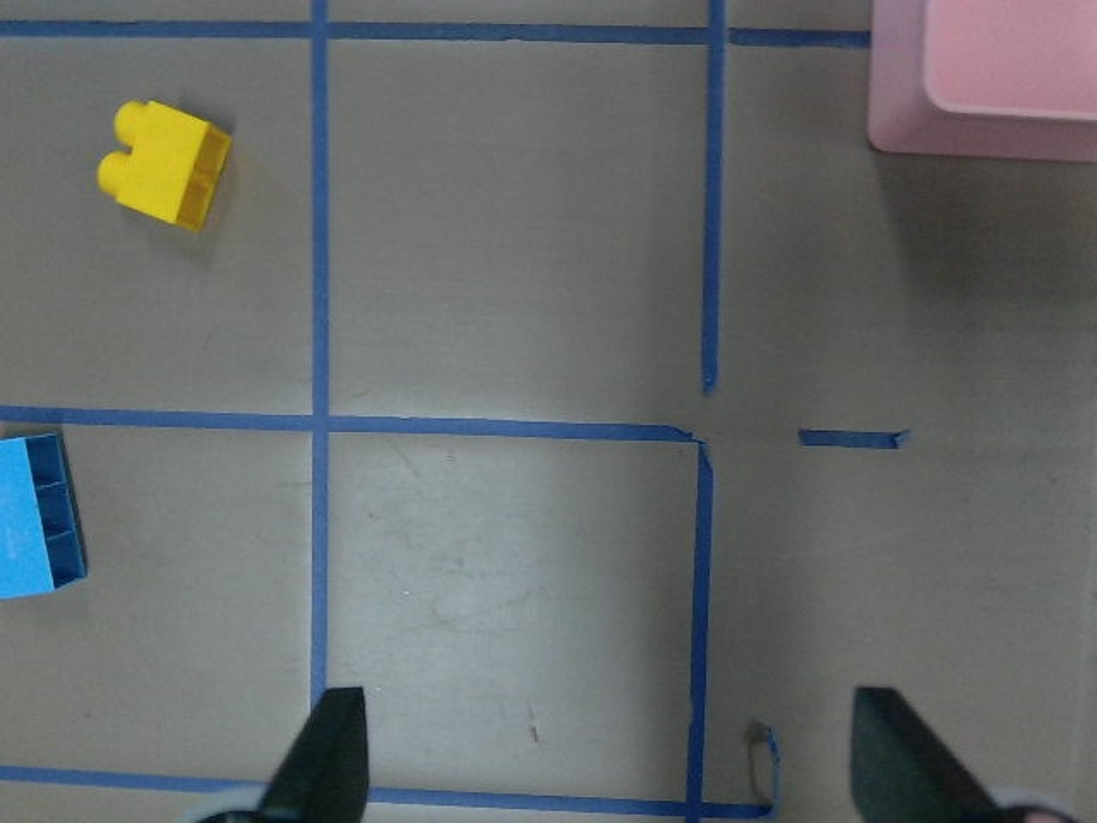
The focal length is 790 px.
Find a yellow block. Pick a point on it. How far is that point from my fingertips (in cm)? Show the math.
Where the fingertips would meet: pixel (614, 699), depth ~ 16.0 cm
Yellow block: pixel (165, 179), depth ~ 46.0 cm
Ahead = object depth - fingertip depth = 46.0 - 16.0 = 30.0 cm
Right of the fingertips ~ -23.7 cm
Down from the fingertips ~ -19.4 cm
Straight-line distance = sqrt(ahead**2 + right**2 + down**2) = sqrt(30.0**2 + (-23.7)**2 + (-19.4)**2) = 42.9 cm
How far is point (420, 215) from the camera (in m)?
0.487
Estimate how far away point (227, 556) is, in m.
0.502
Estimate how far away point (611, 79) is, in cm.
47.9
